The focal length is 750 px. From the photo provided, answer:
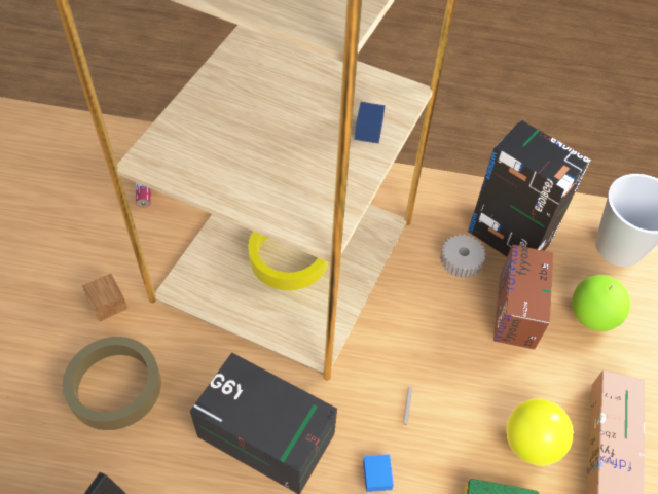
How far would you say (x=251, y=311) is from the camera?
86.7cm

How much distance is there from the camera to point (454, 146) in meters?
1.969

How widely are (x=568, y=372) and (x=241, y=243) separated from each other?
412mm

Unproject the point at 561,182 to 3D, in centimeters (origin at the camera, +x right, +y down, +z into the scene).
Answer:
(24.9, -6.9, 79.5)

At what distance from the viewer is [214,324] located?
85.7cm

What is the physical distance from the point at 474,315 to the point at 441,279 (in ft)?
0.199

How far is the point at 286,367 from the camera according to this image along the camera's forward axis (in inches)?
32.89

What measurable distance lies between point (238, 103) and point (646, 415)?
55.1cm

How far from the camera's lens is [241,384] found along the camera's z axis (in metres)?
0.747

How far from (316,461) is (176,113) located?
1.213 ft

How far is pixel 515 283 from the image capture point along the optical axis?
0.831 m

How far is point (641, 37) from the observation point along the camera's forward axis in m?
2.255

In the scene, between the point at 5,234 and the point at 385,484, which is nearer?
the point at 385,484

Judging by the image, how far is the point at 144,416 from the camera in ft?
2.620

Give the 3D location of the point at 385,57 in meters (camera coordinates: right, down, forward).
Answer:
(0.161, -0.544, 2.158)

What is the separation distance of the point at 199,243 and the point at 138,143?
229 mm

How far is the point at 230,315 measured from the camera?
863 millimetres

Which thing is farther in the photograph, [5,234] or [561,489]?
[5,234]

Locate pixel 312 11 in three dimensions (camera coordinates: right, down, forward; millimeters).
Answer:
(-11, -150, 482)

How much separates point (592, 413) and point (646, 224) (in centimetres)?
26.9
